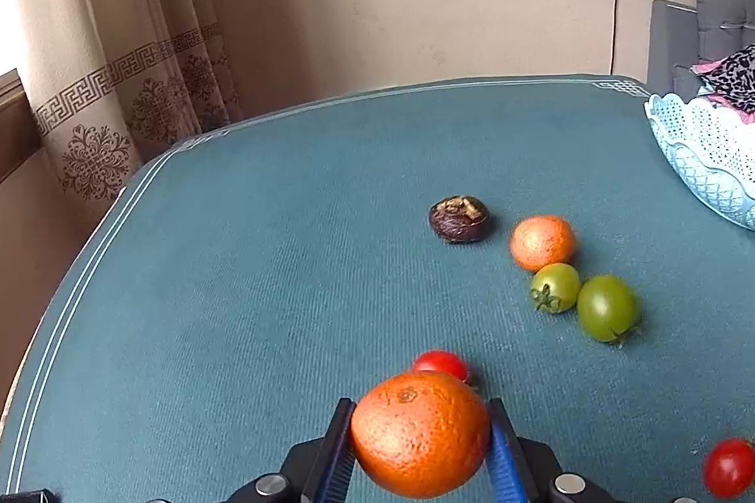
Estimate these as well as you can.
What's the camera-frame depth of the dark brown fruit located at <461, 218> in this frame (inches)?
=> 9.8 inches
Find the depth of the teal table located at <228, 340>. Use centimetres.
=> 22.3 centimetres
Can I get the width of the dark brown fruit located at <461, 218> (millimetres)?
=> 40 millimetres
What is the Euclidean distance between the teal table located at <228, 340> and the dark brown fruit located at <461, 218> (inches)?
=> 6.5 inches
